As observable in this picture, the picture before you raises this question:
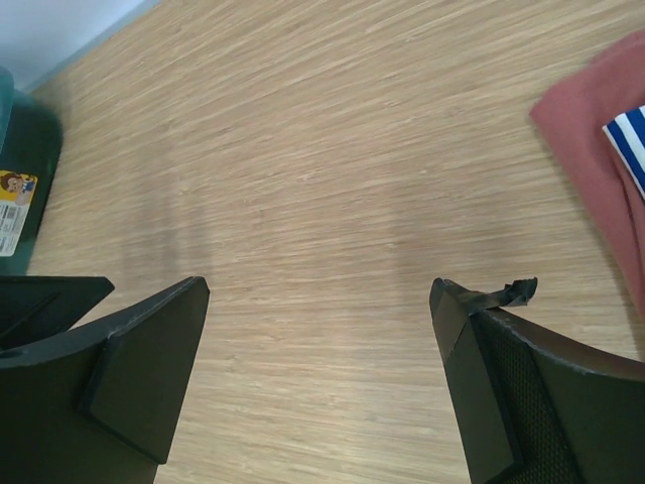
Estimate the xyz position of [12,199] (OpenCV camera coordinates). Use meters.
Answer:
(-0.427, -0.058, 0.535)

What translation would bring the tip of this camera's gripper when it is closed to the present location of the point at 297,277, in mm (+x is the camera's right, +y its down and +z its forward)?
(-19, 12, 182)

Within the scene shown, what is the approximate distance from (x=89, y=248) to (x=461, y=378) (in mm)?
523

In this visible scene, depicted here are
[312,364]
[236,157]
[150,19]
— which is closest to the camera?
[312,364]

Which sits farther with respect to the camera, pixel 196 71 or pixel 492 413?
pixel 196 71

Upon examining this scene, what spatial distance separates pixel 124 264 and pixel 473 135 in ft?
1.33

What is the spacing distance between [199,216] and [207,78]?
0.15 metres

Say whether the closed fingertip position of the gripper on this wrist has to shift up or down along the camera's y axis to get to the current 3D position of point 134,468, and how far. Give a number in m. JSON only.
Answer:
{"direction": "down", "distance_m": 0.038}

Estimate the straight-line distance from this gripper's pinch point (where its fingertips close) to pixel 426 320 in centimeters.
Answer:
14.6

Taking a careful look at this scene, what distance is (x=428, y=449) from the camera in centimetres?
26.3

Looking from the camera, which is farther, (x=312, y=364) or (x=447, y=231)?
(x=312, y=364)

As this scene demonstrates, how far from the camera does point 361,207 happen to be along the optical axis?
0.999ft

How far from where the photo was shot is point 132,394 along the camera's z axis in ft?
0.31

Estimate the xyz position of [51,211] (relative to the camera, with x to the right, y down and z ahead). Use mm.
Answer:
(-398, -44, 572)

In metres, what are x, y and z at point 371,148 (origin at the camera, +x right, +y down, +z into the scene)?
(0.036, -0.071, 0.304)

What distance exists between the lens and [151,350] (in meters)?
0.10

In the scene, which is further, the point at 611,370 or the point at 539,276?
the point at 539,276

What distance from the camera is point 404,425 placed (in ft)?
0.90

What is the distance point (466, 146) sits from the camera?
0.871ft

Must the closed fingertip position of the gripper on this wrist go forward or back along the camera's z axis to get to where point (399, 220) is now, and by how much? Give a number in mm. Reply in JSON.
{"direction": "forward", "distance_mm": 138}

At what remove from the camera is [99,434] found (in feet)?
0.26

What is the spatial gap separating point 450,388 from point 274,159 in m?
0.27

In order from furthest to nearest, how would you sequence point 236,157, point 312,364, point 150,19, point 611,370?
point 150,19
point 236,157
point 312,364
point 611,370

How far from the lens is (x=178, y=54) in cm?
44.2

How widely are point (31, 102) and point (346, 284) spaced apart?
21.04 inches

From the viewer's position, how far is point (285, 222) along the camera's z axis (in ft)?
1.12
